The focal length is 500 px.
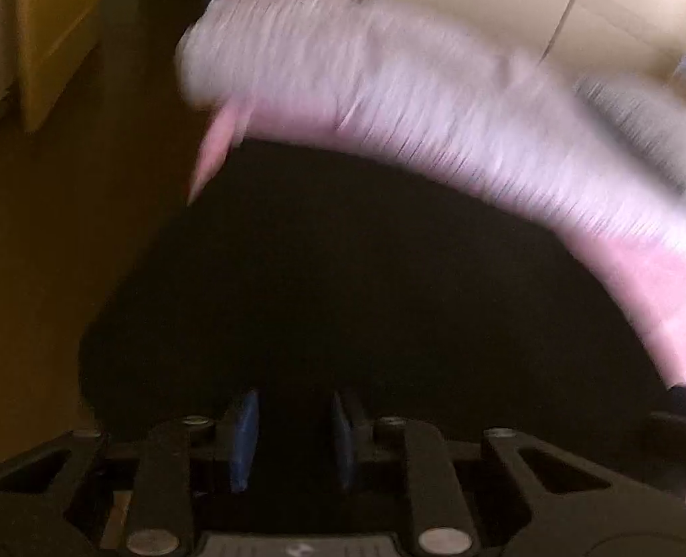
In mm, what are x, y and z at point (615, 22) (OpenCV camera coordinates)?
(1298, -1186, 1887)

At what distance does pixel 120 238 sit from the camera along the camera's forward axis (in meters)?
1.161

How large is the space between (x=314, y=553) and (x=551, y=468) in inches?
1.94

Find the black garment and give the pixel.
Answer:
(363, 281)

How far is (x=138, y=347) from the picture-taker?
6.54 inches

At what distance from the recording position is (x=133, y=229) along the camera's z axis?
1189mm

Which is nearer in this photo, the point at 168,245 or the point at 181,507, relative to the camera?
the point at 181,507

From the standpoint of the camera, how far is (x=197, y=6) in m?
2.256

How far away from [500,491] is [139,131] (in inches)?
62.81

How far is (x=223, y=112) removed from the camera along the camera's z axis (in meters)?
0.717

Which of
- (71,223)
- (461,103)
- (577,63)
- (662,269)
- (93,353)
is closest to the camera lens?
(93,353)

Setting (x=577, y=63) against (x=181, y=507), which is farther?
(x=577, y=63)

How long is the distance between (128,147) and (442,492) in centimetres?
152.4

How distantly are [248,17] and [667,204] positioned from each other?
0.858m

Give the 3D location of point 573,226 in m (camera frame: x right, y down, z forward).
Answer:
(0.408, -0.092, 0.822)

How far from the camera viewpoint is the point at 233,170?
9.14 inches

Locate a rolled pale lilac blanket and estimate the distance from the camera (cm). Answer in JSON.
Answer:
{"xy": [376, 73], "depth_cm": 68.7}

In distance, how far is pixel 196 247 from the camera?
0.646ft

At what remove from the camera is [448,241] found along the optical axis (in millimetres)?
243
